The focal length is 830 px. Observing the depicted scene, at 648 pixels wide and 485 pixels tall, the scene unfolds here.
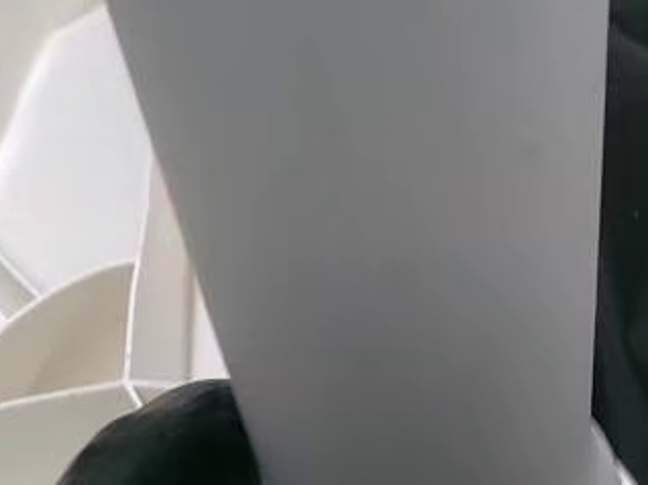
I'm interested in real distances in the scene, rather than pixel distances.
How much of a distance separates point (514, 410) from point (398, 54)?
0.104 ft

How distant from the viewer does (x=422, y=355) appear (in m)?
0.066

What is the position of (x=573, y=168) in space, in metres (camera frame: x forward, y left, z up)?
(0.063, -0.019, 0.006)

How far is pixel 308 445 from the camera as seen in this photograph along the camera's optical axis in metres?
0.076

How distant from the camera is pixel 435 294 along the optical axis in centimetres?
6.4

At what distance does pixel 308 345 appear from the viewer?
0.069m

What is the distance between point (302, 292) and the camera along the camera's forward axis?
0.067m

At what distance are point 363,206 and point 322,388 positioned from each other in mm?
18

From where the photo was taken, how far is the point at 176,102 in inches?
2.58

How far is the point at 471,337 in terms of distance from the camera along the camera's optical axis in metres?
0.065

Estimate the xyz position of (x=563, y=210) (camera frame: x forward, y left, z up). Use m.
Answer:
(0.063, -0.019, 0.003)

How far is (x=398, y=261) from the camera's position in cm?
6.3

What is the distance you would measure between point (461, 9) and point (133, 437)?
4.8 centimetres

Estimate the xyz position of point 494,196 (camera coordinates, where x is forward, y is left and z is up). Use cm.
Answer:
(6.1, -1.3, 0.3)

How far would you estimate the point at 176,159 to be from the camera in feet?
0.226

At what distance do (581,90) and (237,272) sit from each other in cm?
3.1

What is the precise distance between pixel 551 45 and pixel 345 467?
0.041 metres
